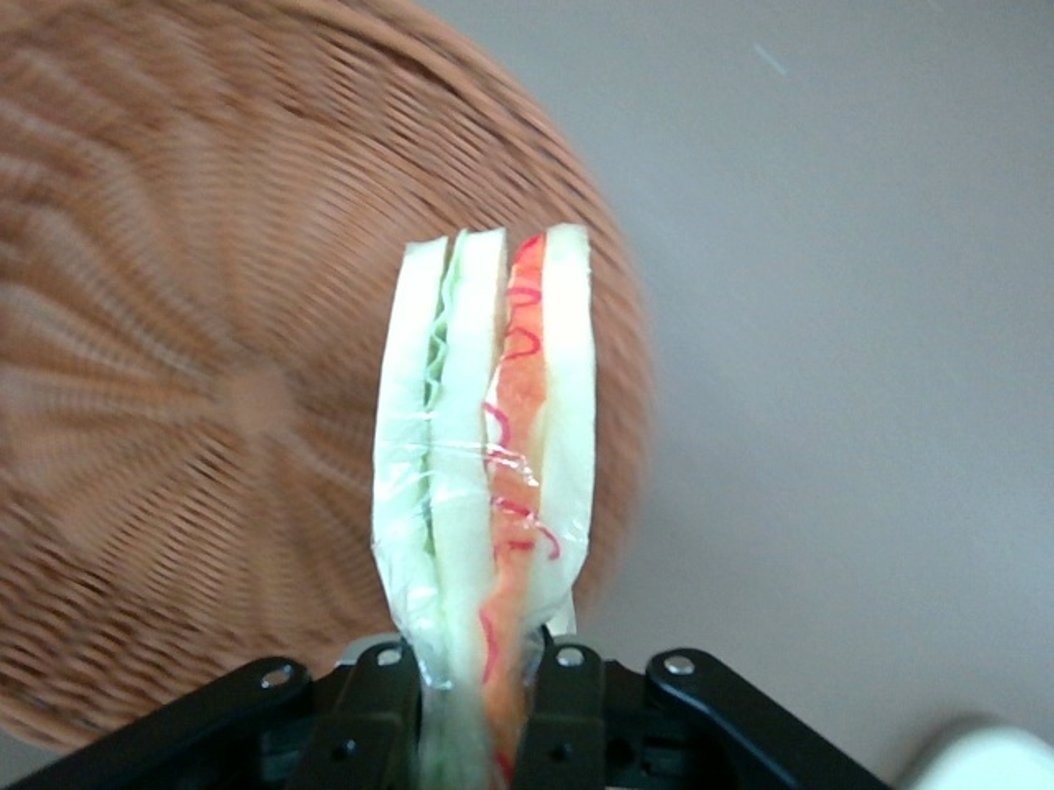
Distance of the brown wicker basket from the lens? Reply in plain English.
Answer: 0.251 m, roughly.
